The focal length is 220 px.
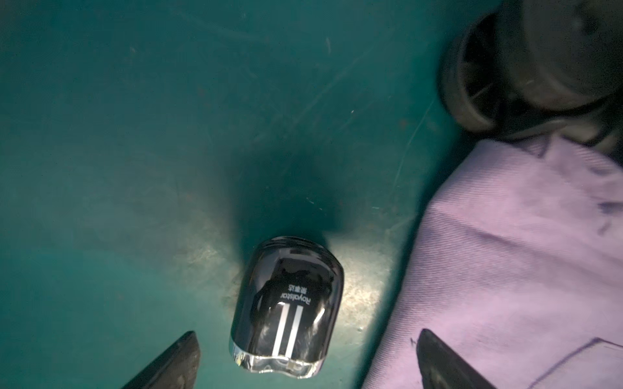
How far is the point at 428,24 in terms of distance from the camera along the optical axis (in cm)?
11.6

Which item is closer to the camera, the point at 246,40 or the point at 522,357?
the point at 246,40

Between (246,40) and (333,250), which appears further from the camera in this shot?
(333,250)

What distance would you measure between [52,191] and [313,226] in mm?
144

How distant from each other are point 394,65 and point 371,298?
5.32 inches

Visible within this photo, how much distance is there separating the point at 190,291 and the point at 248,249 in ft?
0.150

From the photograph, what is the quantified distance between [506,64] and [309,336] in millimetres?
143

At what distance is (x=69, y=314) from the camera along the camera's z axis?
0.433 ft

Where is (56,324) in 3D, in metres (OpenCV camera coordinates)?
(-0.155, 0.068, 0.133)

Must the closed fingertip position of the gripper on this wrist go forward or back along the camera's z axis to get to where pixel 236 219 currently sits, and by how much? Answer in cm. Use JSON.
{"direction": "forward", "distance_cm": 3.4}

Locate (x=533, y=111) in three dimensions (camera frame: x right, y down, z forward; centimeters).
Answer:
(9.8, -3.9, 9.5)

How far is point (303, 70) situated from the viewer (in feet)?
0.375

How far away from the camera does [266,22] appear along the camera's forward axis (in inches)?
4.24

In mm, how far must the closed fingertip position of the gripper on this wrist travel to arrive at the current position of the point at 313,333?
19

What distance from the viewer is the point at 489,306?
142 millimetres

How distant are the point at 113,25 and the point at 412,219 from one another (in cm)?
18.5

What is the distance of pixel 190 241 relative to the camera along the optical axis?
12.9 cm

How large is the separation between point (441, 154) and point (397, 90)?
0.045m

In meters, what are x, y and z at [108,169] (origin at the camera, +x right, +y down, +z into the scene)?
(-0.107, -0.018, 0.117)

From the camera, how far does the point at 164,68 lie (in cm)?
10.8

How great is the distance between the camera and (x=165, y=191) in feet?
0.399

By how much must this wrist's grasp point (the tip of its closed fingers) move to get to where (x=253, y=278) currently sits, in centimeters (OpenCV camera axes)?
(-2.8, -1.6, 1.8)

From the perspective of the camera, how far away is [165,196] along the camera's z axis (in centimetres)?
12.2

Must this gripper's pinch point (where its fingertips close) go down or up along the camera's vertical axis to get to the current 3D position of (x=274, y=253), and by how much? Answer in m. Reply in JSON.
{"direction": "up", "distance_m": 0.028}
